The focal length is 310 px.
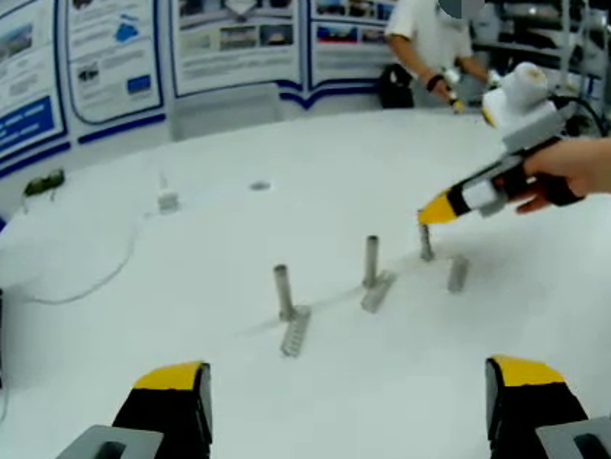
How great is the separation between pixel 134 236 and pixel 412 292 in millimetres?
416

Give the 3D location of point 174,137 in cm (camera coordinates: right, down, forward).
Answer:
(-50.1, -33.9, 105.3)

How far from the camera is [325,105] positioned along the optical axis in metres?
2.39

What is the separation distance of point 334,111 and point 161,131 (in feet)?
4.62

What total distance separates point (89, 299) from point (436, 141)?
0.88 meters

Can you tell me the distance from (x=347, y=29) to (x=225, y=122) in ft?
5.63

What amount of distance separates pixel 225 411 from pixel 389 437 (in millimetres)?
122

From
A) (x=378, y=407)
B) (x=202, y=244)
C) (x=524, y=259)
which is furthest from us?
(x=202, y=244)

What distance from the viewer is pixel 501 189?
246 millimetres

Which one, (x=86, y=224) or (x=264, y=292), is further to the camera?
(x=86, y=224)

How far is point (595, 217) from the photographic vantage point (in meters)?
0.38

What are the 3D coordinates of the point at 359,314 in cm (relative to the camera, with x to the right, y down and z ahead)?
(5.0, 8.1, 28.2)

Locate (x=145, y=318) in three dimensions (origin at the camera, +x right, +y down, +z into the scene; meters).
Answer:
(-0.174, 0.096, 0.290)

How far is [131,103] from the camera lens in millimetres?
1766

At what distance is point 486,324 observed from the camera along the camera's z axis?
0.805 ft

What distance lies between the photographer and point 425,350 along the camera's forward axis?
23.4 centimetres

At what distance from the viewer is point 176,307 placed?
305 millimetres

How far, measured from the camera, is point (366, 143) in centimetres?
79.9

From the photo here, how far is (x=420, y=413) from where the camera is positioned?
0.18 meters

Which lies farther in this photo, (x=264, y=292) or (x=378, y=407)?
(x=264, y=292)

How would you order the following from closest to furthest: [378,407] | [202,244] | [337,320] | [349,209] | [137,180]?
1. [378,407]
2. [337,320]
3. [202,244]
4. [349,209]
5. [137,180]

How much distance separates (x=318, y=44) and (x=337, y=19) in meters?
0.27
